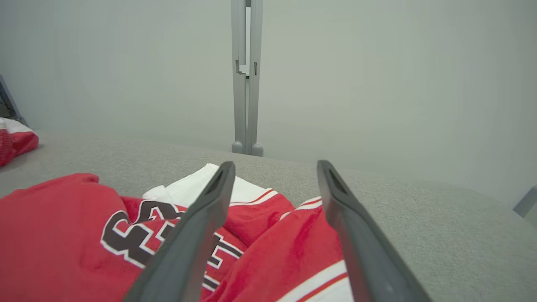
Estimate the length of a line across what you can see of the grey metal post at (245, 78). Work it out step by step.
True size ≈ 8.1 cm
Edge pixels: (233, 78), (259, 78)
Apparent size = 259 − 233 = 26 px
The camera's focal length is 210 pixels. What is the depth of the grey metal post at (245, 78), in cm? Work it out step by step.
Depth = focal length × true size / apparent size = 210 × 8.1 / 26 = 65.4 cm
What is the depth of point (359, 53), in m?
0.539
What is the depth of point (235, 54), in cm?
59.3
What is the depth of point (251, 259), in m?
0.169
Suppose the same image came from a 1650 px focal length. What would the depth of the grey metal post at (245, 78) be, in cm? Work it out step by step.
Depth = focal length × true size / apparent size = 1650 × 8.1 / 26 = 514.0 cm
